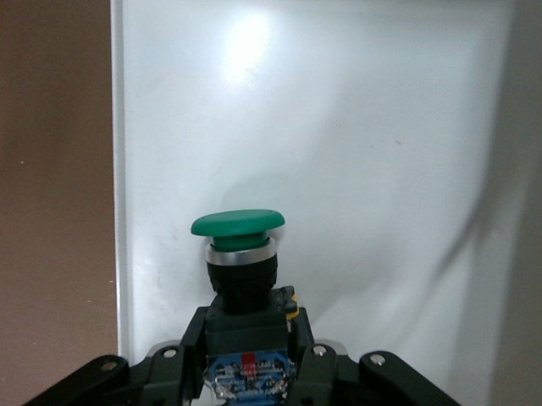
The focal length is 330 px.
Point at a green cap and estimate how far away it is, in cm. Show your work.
Location: (238, 230)
Edge pixels: (195, 234), (278, 226)
Size in pixels = √((278 − 195)² + (234 − 226)²) = 83 px
Physical size ≈ 3.3 cm
Depth = focal length × physical size ÷ size in pixels = 330 × 3.3 ÷ 83 = 13.1 cm
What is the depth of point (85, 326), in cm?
26.2
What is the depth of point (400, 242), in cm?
17.0
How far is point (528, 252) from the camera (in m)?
0.171
